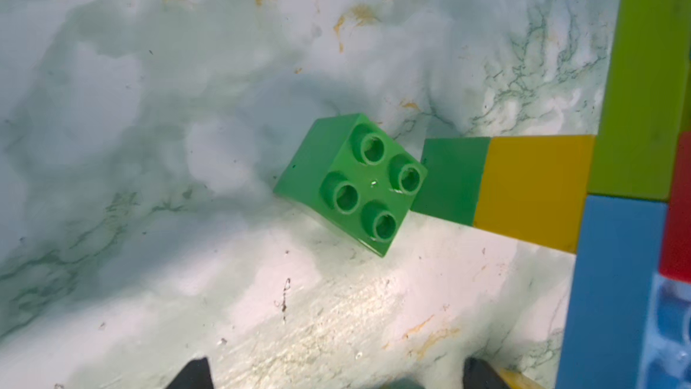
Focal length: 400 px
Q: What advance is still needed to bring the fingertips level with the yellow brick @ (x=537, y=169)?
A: about 4.2 centimeters
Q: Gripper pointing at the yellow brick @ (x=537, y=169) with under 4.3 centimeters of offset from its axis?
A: no
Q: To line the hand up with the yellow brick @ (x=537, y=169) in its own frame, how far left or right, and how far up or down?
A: 6.2 centimeters right / 3.1 centimeters up
